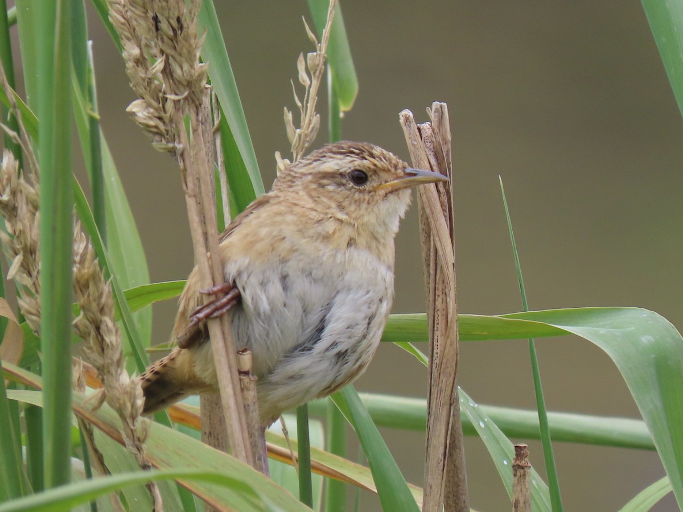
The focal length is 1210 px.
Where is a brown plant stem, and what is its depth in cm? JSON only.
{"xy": [211, 277], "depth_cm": 27.1}
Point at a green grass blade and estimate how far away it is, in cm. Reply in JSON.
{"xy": [508, 420], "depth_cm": 34.2}
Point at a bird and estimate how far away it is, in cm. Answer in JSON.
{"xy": [298, 280], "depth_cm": 32.6}
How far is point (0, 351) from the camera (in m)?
0.280
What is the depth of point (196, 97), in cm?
26.0
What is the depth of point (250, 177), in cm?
30.3
